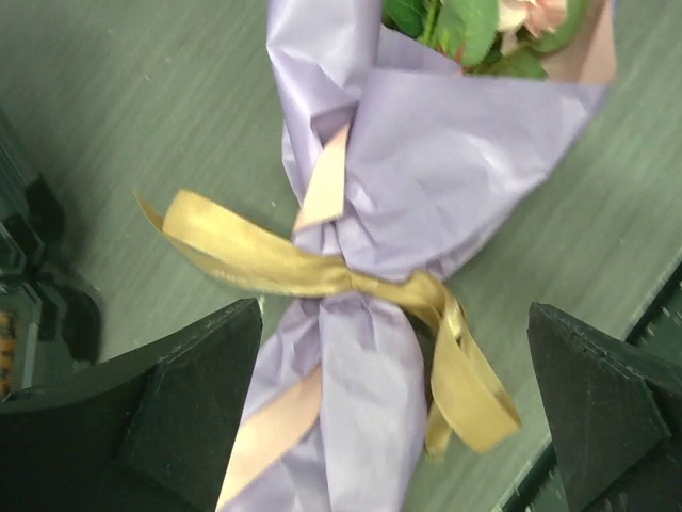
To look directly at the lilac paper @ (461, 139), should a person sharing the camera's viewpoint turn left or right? Right
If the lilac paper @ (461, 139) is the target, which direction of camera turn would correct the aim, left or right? Right
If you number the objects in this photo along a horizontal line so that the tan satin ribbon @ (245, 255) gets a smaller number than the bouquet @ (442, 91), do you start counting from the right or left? Left
